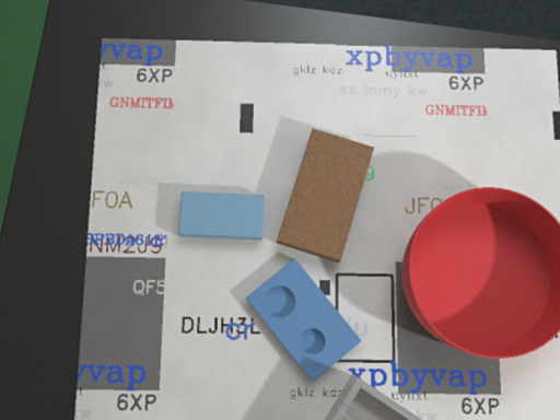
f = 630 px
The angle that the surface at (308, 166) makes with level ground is 0 degrees.
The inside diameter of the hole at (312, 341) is 2.0 centimeters.
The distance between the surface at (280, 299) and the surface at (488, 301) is 16.9 centimeters.
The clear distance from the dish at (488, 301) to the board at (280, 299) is 4.7 centimeters.
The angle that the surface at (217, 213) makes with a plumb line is 90 degrees.
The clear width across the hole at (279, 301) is 2.5 centimeters.
